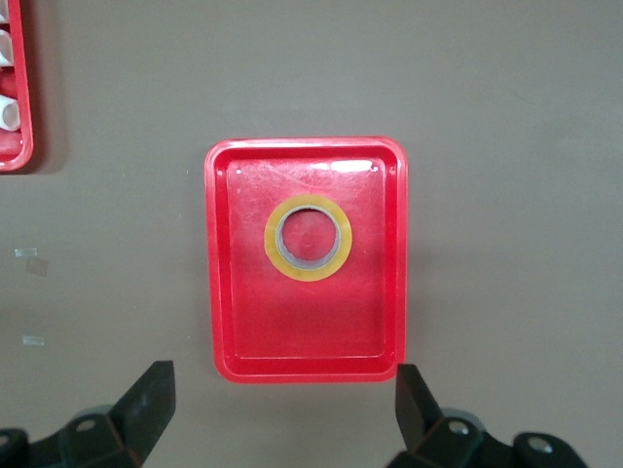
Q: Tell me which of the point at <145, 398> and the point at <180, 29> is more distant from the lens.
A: the point at <180, 29>
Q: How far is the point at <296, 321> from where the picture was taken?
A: 54.1 centimetres
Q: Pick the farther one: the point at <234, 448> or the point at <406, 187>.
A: the point at <234, 448>
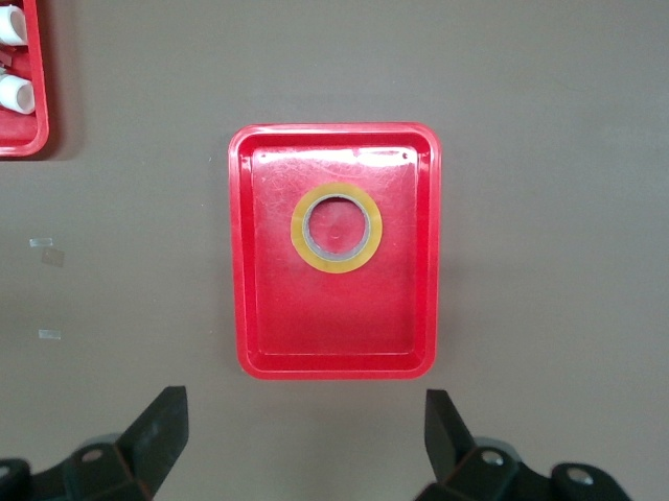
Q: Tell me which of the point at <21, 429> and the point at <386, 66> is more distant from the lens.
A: the point at <21, 429>
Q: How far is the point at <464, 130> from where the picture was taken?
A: 52.2 centimetres
